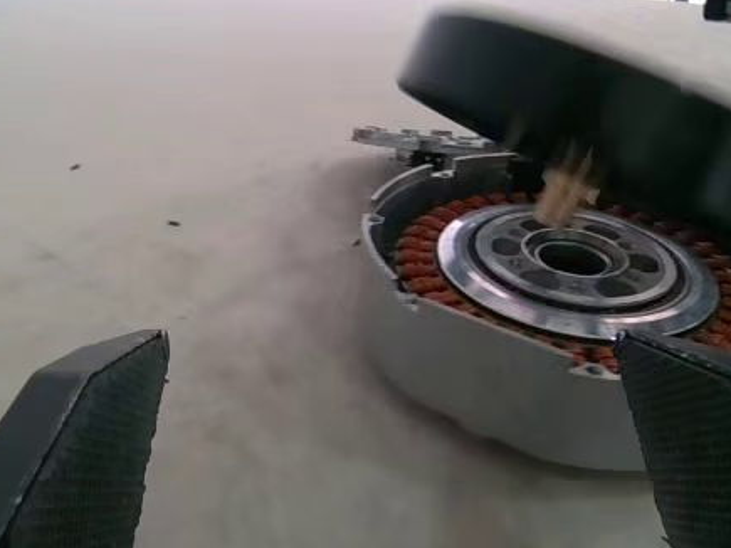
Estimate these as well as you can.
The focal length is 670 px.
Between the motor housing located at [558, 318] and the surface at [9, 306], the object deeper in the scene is the surface at [9, 306].
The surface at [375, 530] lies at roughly 0.108 m from the camera.
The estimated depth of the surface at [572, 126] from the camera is 0.148 m.
